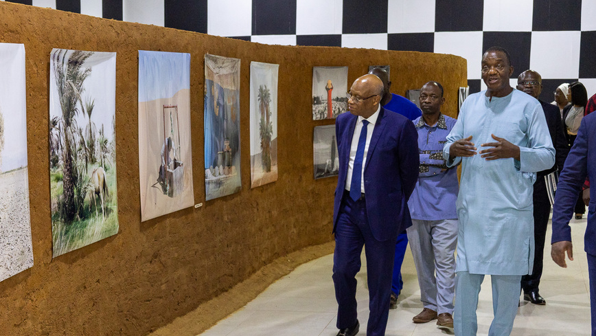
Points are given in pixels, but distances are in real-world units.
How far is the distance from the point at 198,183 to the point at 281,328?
1.12 m

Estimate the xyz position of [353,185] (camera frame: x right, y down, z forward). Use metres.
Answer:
(0.31, 0.10, 4.39)

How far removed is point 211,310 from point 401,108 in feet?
6.61

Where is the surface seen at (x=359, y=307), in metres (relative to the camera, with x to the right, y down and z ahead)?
(0.44, 1.00, 5.57)

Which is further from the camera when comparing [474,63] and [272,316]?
[474,63]

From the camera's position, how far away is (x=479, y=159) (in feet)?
13.6

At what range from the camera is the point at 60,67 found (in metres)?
3.55

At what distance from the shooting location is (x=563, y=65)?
9624 millimetres

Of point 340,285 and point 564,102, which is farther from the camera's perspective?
point 564,102

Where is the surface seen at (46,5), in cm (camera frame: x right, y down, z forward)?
(-271, -175, 826)

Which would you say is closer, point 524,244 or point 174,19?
point 524,244

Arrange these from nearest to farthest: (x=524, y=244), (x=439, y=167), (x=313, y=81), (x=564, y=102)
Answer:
(x=524, y=244) < (x=439, y=167) < (x=313, y=81) < (x=564, y=102)

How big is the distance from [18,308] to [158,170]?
1.51 meters

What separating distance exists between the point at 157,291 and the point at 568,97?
632 cm

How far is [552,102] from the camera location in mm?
9552

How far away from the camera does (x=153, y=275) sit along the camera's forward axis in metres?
4.65

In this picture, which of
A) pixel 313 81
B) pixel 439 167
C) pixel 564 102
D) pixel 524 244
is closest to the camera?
pixel 524 244

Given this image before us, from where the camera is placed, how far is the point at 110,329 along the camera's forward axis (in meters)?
4.16

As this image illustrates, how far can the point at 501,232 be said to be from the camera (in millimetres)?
4116

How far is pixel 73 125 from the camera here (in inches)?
145

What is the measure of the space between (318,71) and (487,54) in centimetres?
337

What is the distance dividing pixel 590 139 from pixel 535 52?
6.44 m

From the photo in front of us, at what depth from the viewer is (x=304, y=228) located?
744cm
